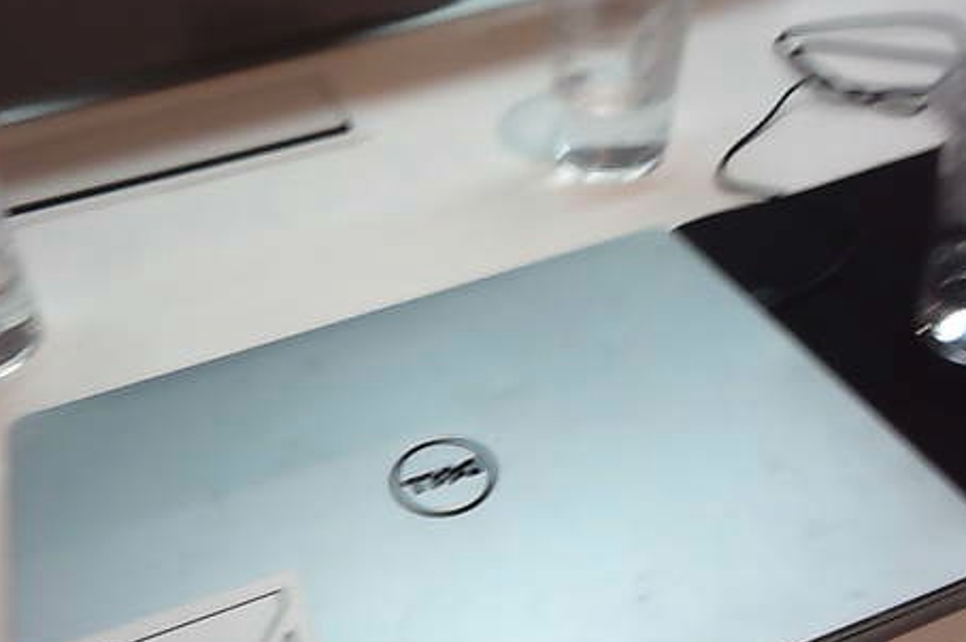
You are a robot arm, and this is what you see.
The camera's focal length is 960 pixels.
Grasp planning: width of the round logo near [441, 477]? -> The round logo near [441, 477]: about 1.6 in.
